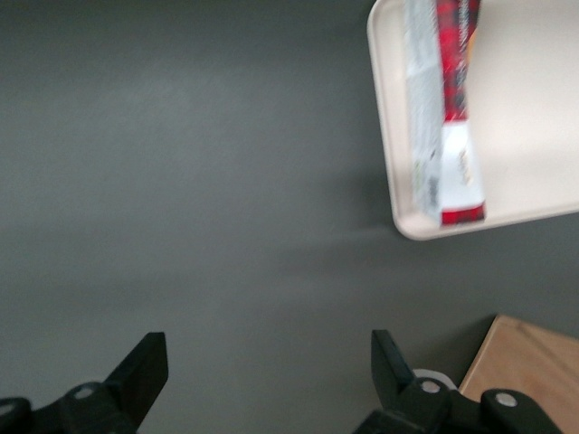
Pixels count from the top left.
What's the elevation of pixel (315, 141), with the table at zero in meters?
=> 0.000 m.
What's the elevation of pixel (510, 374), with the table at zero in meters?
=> 0.071 m.
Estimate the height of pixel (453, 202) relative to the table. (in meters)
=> 0.094 m.
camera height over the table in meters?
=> 0.401 m.
